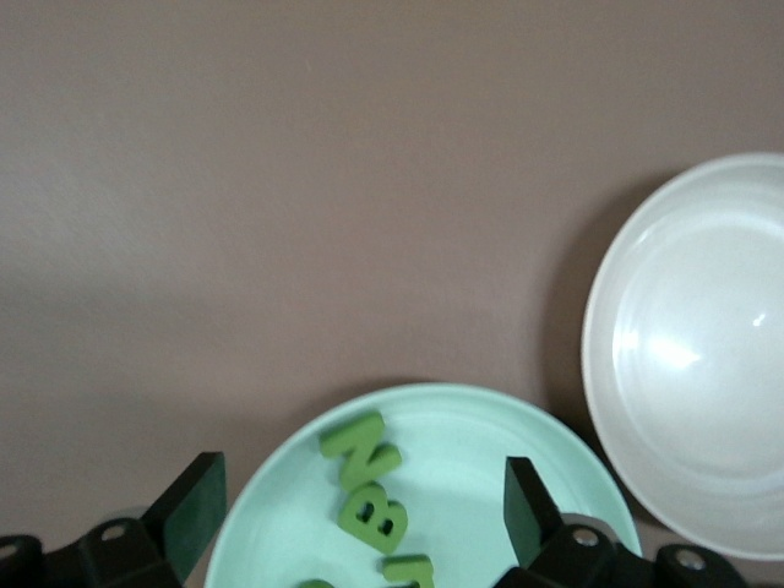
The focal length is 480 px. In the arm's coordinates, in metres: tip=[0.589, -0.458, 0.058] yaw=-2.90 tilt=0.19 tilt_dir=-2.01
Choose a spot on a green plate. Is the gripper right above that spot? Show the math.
Green plate: pixel (282, 539)
Going straight down, the gripper lands at: (360, 445)
Error right in the picture ≈ -0.035 m
Error up in the picture ≈ -0.043 m
Picture right, in the arm's axes = (cos(yaw), sin(yaw)) = (cos(-2.90), sin(-2.90)) = (-0.971, -0.239)
Picture up, in the arm's axes = (-sin(yaw), cos(yaw)) = (0.239, -0.971)
Move = error right * picture right + error up * picture up = -0.035 * (-0.971, -0.239) + (-0.043) * (0.239, -0.971) = (0.024, 0.050) m
Goal = tip + move = (0.589, -0.458) + (0.024, 0.050) = (0.613, -0.408) m
Length of the move = sqrt(0.024^2 + 0.050^2) = 0.055 m
Lined up (within 0.02 m)? 0.055 >= 0.02, so no
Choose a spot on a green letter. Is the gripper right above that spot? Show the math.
Green letter: pixel (374, 520)
Going straight down, the gripper lands at: (360, 445)
Error right in the picture ≈ 0.006 m
Error up in the picture ≈ -0.034 m
Picture right, in the arm's axes = (cos(yaw), sin(yaw)) = (cos(-2.90), sin(-2.90)) = (-0.971, -0.239)
Picture up, in the arm's axes = (-sin(yaw), cos(yaw)) = (0.239, -0.971)
Move = error right * picture right + error up * picture up = 0.006 * (-0.971, -0.239) + (-0.034) * (0.239, -0.971) = (-0.014, 0.032) m
Goal = tip + move = (0.589, -0.458) + (-0.014, 0.032) = (0.575, -0.426) m
Length of the move = sqrt((-0.014)^2 + 0.032^2) = 0.035 m
Lined up (within 0.02 m)? 0.035 >= 0.02, so no
